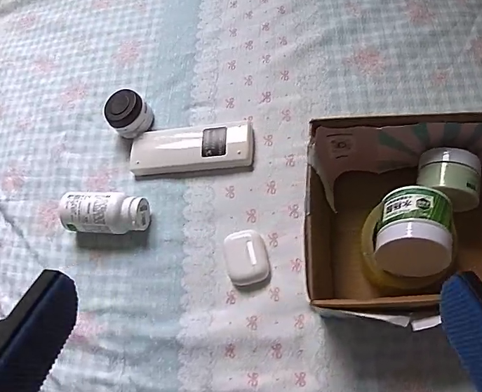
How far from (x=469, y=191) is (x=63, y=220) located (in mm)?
446

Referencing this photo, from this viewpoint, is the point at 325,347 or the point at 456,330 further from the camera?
the point at 325,347

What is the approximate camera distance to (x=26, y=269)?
0.515 m

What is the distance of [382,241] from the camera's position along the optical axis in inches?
13.60

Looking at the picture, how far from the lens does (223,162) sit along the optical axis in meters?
0.499

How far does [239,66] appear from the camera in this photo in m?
0.559

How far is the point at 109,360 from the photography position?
44.5 cm

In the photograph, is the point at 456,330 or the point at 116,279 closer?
the point at 456,330

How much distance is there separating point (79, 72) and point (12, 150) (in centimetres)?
16.3

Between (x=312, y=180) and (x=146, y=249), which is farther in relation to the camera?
(x=146, y=249)

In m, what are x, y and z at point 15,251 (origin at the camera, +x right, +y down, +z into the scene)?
(-0.309, 0.082, 0.531)

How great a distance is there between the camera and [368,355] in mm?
389

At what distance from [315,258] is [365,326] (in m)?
0.104

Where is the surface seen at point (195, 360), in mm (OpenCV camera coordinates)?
(-48, 173, 428)

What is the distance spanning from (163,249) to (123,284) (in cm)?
6.3

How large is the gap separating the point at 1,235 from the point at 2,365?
1.823ft

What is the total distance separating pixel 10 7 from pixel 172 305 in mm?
719

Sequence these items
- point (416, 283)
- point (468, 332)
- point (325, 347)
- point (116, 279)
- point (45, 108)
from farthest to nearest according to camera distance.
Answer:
point (45, 108)
point (116, 279)
point (325, 347)
point (416, 283)
point (468, 332)

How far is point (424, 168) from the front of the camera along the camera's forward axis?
1.285 feet

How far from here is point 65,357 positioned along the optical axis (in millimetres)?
455

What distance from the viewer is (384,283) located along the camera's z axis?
1.236 feet

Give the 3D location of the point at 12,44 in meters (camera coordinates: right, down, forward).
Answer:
(-0.440, -0.277, 0.703)

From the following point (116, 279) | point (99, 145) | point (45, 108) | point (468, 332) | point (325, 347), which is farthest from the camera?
point (45, 108)
